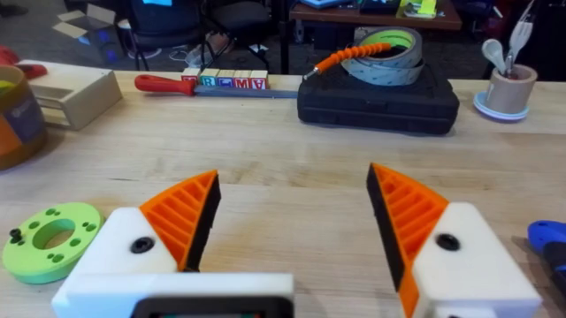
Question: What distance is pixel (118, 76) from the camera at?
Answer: 0.644m

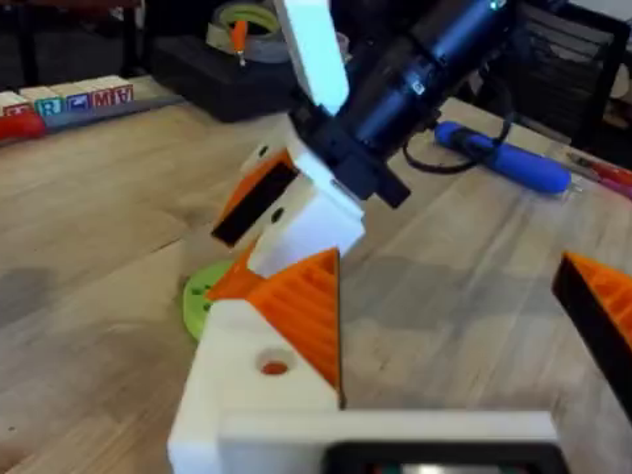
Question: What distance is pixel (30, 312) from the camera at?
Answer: 0.338m

